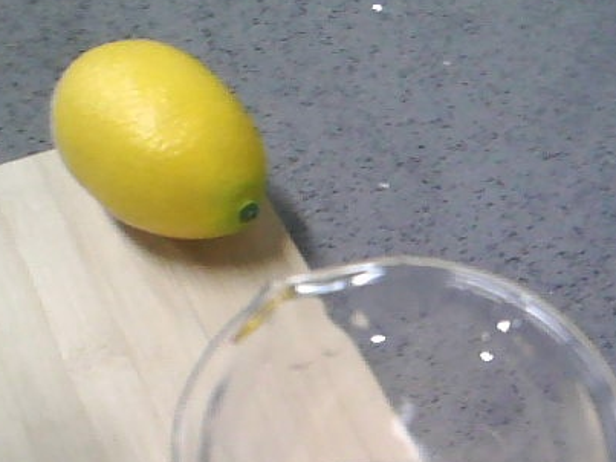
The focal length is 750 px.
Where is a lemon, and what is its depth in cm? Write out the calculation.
Location: (152, 132)
Opposite edges: (101, 201), (221, 81)
Apparent size = √((221 - 101)² + (201 - 81)²) = 170 px
True size ≈ 6.0 cm
Distance from the camera = focal length × true size / apparent size = 750 × 6.0 / 170 = 26.5 cm
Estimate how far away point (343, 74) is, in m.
0.387
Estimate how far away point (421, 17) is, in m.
0.417
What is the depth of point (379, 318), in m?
0.093
